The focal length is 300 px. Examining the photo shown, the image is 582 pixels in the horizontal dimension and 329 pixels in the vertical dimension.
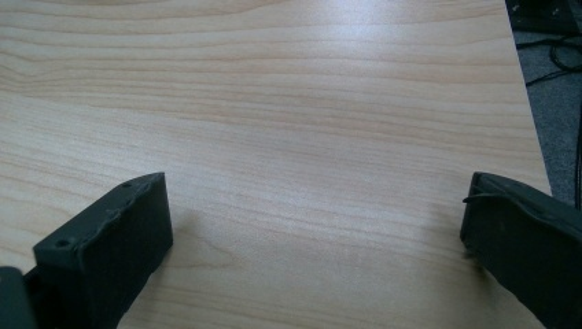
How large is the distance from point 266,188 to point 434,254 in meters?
0.059

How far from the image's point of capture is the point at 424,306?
0.288 ft

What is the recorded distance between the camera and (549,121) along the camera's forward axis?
95.5cm

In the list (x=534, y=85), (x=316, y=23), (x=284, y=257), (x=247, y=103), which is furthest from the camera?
(x=534, y=85)

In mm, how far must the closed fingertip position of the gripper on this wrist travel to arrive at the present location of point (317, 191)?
8

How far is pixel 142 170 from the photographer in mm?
108

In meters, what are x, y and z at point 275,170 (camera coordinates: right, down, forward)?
(-0.006, 0.002, 0.108)

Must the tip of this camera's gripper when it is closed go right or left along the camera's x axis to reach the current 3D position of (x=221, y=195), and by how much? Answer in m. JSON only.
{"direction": "left", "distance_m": 0.033}

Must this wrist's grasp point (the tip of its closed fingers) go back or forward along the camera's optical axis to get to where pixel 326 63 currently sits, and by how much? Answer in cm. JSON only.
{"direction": "forward", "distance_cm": 2.0}

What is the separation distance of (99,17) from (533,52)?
1.409 m

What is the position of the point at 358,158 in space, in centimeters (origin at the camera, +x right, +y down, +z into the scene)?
(2.5, -0.2, 11.0)

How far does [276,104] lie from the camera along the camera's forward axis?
12.2cm

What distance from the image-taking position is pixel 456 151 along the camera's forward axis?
0.112 metres

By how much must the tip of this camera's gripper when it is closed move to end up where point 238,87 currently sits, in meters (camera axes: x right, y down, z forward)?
(-0.031, -0.039, 0.014)

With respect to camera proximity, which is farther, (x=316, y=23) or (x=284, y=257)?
(x=316, y=23)

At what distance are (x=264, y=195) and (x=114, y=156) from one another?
0.193 ft

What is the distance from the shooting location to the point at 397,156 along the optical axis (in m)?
0.111

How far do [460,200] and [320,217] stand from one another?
0.161 feet

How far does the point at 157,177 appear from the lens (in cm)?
7.9

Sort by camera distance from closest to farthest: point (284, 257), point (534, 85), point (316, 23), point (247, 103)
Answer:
1. point (284, 257)
2. point (247, 103)
3. point (316, 23)
4. point (534, 85)

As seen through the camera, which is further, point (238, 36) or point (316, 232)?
point (238, 36)

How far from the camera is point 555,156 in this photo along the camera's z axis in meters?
0.896

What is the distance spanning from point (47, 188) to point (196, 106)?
61 mm

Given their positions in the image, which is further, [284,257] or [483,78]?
[483,78]

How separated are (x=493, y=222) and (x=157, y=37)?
0.151m

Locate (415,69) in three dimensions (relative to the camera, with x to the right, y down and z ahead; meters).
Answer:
(0.055, -0.042, 0.130)

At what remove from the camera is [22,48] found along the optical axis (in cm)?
13.7
